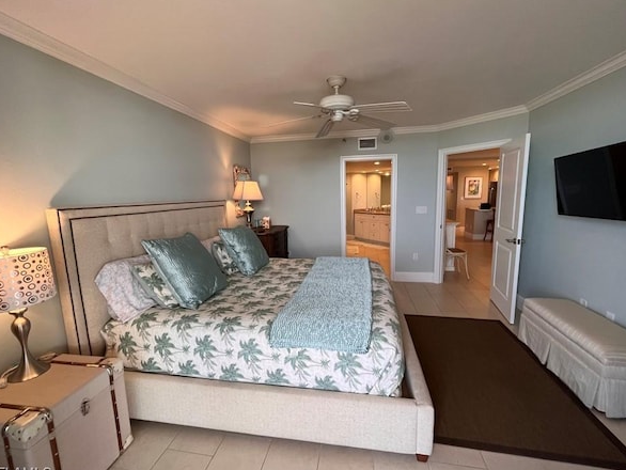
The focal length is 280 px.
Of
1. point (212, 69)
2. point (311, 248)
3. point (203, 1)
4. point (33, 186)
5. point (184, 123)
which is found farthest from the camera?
point (311, 248)

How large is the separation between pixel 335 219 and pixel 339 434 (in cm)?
342

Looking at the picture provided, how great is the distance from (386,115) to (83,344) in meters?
3.78

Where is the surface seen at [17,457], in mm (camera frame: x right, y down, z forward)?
(-1190, 897, 1125)

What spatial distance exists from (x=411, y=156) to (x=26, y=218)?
4387mm

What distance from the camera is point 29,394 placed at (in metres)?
1.28

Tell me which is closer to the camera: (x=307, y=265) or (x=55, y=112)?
(x=55, y=112)

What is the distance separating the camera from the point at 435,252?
4.46m

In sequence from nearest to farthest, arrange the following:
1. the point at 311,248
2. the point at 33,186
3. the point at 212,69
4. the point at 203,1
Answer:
the point at 203,1
the point at 33,186
the point at 212,69
the point at 311,248

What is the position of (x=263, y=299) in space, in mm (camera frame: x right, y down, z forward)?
(-372, 484, 2087)

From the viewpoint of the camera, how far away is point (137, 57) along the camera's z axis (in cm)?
191

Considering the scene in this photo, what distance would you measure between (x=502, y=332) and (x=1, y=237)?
4.03 metres

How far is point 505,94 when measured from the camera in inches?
112

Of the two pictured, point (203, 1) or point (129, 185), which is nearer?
point (203, 1)

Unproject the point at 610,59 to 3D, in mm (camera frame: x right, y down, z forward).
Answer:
(2233, -1319, 2074)

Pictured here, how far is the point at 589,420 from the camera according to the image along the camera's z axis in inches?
70.8

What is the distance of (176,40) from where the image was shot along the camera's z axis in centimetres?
172

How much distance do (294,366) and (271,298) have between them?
621mm

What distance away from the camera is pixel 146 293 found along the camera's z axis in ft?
6.28

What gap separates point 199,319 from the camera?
1715 mm

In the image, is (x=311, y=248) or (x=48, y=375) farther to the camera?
(x=311, y=248)

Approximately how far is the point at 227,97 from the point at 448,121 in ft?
9.93

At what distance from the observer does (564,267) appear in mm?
2704
